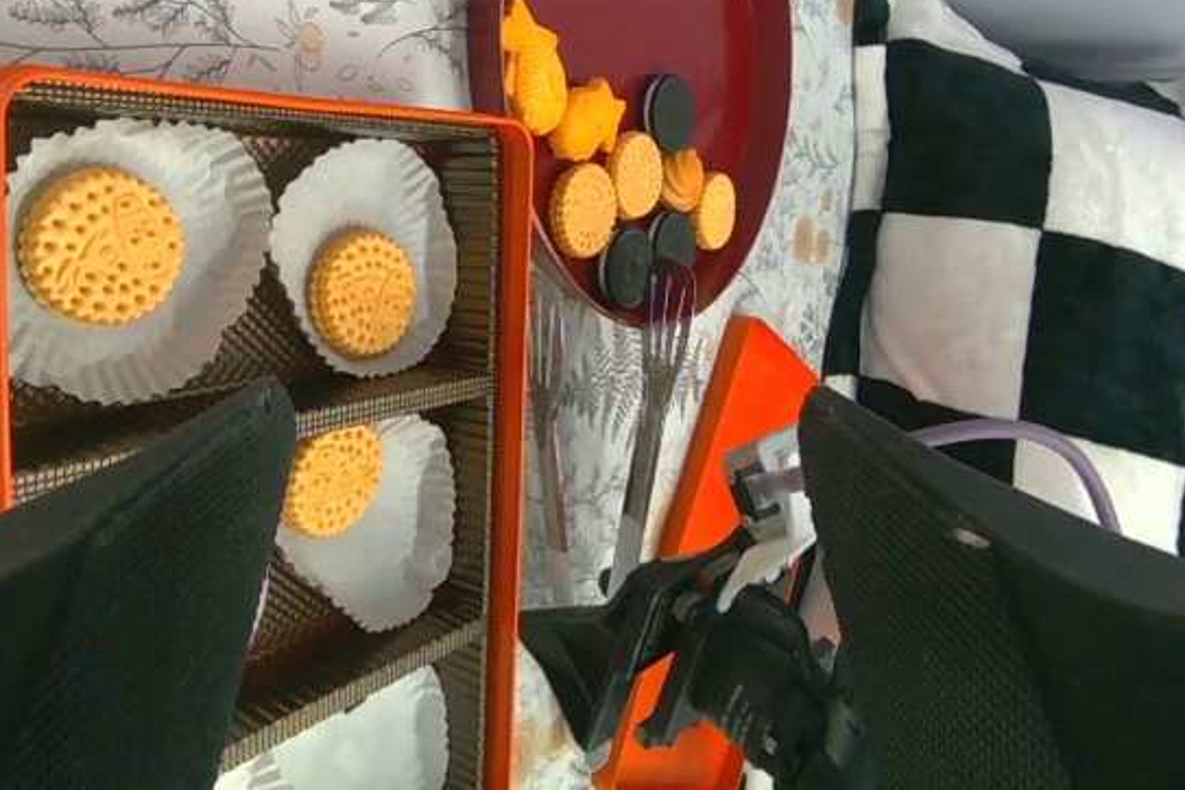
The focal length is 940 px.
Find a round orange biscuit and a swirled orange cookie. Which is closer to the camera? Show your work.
Round orange biscuit: pixel (579, 217), depth ≈ 47.5 cm
Swirled orange cookie: pixel (334, 479), depth ≈ 35.9 cm
Compare the depths: 35.9 < 47.5
Closer: swirled orange cookie
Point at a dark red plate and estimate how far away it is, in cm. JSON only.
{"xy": [662, 3], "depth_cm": 54.3}
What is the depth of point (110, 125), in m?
0.272
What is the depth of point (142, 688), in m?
0.094
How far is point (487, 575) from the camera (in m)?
0.393
